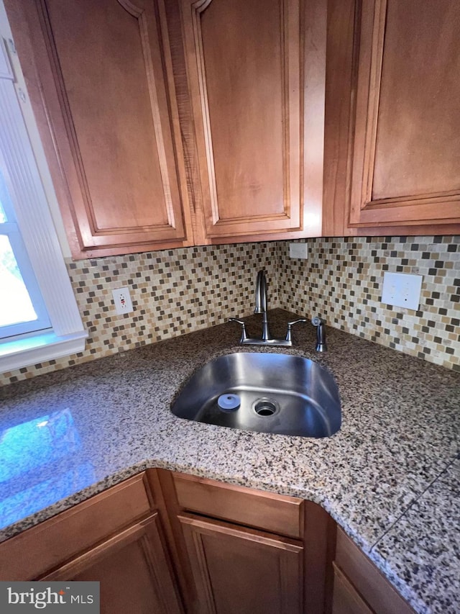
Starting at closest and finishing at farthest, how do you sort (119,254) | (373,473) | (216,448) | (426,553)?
(426,553)
(373,473)
(216,448)
(119,254)

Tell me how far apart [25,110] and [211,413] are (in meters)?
1.21

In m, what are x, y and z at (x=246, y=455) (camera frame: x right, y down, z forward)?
(0.04, 0.35, 0.63)

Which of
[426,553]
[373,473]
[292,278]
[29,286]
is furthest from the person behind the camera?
[292,278]

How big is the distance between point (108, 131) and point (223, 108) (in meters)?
0.34

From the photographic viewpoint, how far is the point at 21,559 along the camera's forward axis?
0.57m

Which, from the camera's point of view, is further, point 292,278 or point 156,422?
point 292,278

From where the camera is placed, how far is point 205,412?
3.52ft

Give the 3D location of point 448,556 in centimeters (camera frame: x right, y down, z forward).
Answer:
(34, 39, 42)

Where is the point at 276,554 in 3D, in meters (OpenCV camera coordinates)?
(0.12, 0.62, 0.67)

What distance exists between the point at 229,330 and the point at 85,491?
33.7 inches

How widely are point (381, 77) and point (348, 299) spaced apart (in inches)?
28.9

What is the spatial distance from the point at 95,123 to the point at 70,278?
21.4 inches

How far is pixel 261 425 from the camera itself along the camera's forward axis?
3.25 feet

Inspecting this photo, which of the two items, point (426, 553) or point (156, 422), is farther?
point (156, 422)

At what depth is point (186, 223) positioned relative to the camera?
0.90m

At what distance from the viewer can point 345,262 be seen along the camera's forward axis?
1097mm

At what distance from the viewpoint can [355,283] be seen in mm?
1079

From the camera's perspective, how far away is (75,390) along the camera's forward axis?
95 cm

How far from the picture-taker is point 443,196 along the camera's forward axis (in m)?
0.54

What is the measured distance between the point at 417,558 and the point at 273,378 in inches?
29.8

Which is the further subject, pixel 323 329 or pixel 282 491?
pixel 323 329

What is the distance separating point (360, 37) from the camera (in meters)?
0.60
